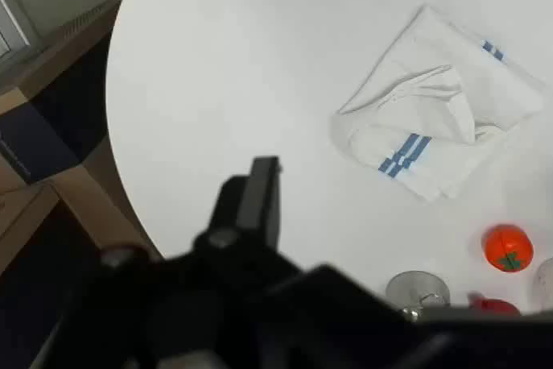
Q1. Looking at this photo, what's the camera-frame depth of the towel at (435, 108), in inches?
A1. 26.4 inches

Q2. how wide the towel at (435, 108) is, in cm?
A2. 17.3 centimetres

